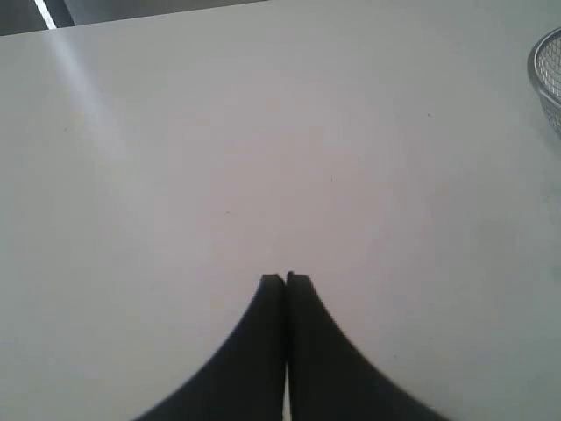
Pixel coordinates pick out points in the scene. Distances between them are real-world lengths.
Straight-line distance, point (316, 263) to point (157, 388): 11.7 cm.
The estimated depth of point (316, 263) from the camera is 28.2 cm.
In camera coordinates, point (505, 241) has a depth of 27.9 cm.
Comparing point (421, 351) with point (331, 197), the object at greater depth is point (331, 197).
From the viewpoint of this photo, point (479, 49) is 47.3 cm away.
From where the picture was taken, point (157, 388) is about 23.2 cm away.
